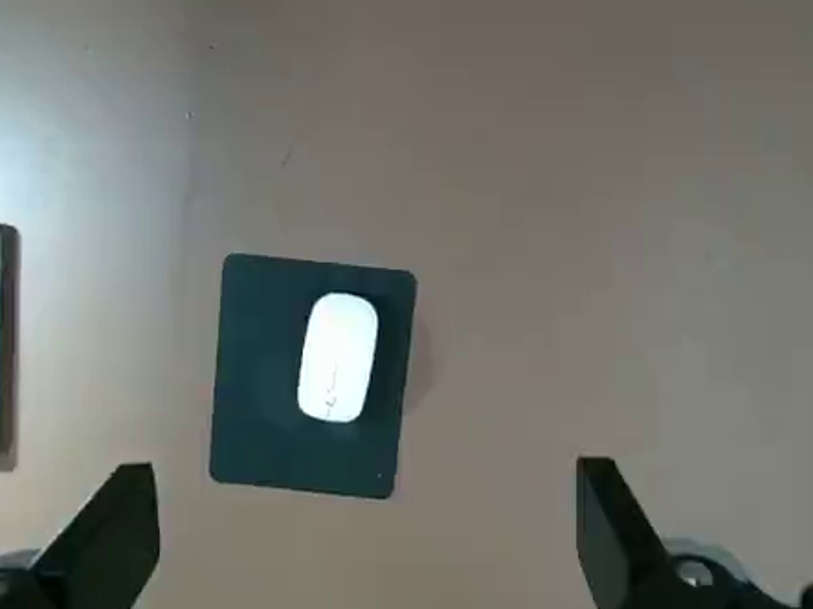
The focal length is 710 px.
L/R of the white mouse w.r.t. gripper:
left
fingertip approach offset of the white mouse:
41.5 centimetres
